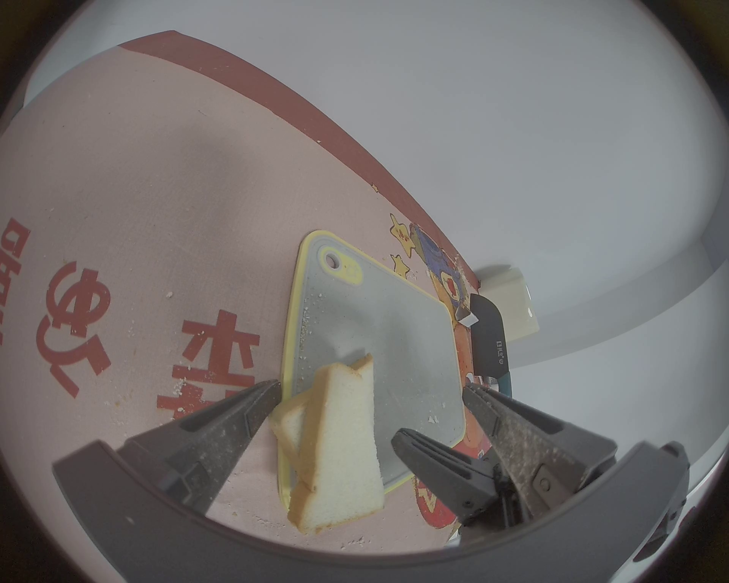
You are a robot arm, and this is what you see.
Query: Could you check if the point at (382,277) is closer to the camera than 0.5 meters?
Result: yes
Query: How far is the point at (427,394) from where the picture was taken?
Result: about 18.6 centimeters
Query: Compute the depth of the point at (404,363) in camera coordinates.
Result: about 17.8 centimeters
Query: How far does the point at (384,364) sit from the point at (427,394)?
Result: about 7.7 centimeters
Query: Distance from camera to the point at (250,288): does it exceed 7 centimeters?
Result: yes
